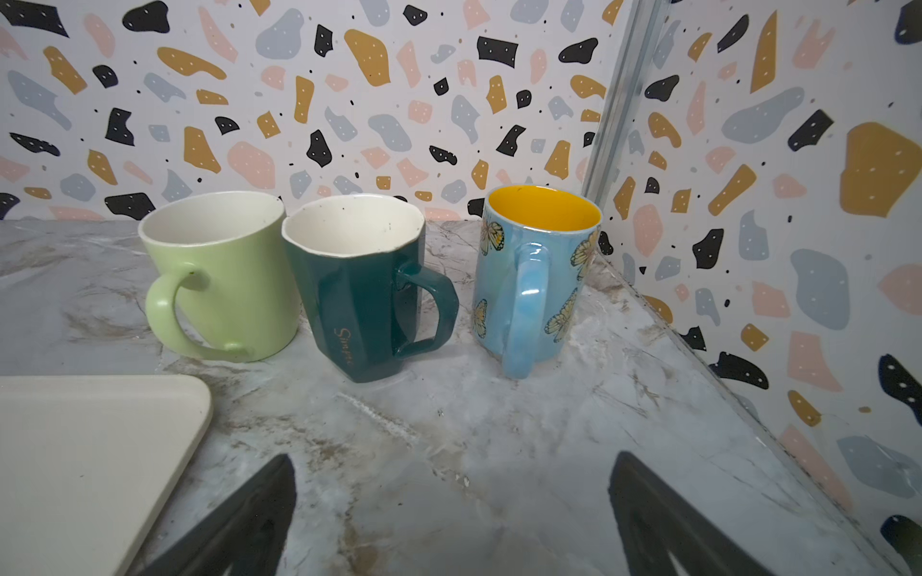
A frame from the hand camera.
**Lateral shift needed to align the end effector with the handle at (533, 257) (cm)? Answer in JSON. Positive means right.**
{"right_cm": 5}

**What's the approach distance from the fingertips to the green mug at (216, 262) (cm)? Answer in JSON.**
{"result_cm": 11}

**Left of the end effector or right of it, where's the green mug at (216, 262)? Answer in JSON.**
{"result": "left"}

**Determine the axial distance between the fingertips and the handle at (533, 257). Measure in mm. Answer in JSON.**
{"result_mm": 124}

